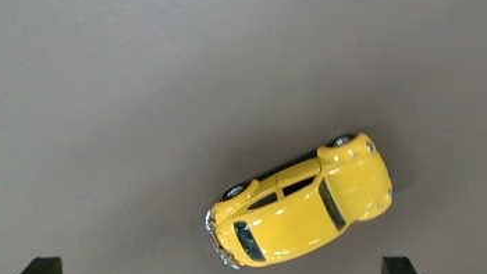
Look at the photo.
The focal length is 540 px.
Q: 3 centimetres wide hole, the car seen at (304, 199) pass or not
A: No.
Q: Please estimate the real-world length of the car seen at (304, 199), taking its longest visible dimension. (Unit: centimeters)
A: 10.9 centimetres.
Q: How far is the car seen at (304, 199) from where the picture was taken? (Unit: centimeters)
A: 28.8 centimetres.
